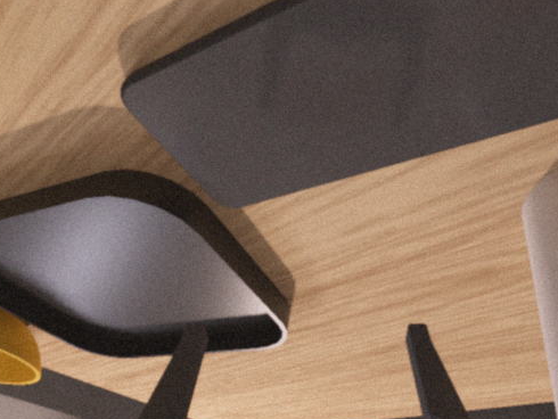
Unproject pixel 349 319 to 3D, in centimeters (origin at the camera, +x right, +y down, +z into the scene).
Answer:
(4.8, 7.4, 27.1)

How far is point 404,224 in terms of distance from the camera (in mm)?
190

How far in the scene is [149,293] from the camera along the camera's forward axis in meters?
0.275

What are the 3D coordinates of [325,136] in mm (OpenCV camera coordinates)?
(17, -27, 146)

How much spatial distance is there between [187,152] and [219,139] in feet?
0.053

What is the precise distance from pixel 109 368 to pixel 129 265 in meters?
0.222

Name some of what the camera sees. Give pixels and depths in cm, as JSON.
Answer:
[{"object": "tray", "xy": [116, 266], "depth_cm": 25.4}, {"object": "phone", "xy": [382, 62], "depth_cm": 12.1}]

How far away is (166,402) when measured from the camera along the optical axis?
0.113 metres

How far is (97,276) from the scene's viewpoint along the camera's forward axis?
10.50 inches

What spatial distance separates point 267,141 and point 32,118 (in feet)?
0.330

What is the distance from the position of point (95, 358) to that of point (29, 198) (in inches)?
9.70

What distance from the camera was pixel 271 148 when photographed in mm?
155

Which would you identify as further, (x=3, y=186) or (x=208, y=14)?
(x=3, y=186)

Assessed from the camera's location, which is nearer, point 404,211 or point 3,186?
point 404,211

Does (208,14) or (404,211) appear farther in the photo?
(404,211)

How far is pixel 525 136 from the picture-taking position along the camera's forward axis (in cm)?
14.2

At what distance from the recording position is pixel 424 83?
0.124 metres

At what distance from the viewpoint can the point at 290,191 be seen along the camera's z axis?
0.172 m
